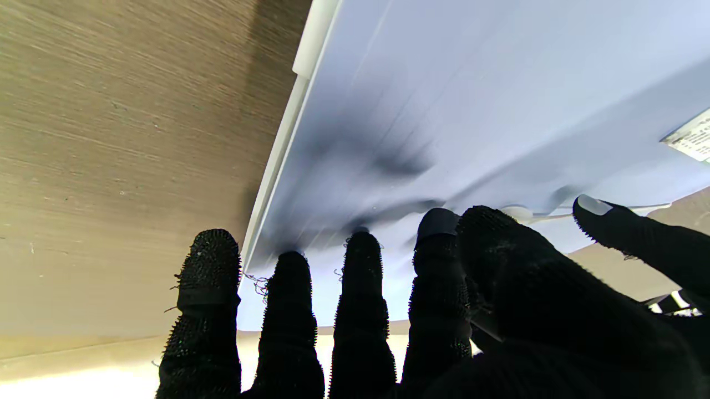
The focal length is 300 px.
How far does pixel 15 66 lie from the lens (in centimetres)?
8.8

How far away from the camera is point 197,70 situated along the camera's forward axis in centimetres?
9.7

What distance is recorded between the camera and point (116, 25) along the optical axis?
8.3 cm

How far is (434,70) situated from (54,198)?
0.170 m

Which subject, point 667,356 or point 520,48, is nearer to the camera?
point 667,356

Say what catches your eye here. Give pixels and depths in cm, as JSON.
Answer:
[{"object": "envelope", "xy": [499, 83], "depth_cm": 9.1}]

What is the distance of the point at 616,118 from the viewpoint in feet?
0.391

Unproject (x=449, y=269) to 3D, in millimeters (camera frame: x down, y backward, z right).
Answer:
(27, -118, 39)

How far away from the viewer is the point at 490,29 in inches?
3.20

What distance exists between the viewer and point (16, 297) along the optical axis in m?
0.210

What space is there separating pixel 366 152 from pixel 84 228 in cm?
15.7

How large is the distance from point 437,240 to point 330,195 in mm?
47

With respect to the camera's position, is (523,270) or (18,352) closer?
(523,270)

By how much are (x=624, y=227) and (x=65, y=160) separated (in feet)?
0.814

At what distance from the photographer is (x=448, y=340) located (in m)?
0.100

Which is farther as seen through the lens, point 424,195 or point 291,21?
point 424,195

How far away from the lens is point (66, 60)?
8.9 cm

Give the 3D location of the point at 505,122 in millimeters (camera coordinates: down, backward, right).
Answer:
(-27, -105, 54)
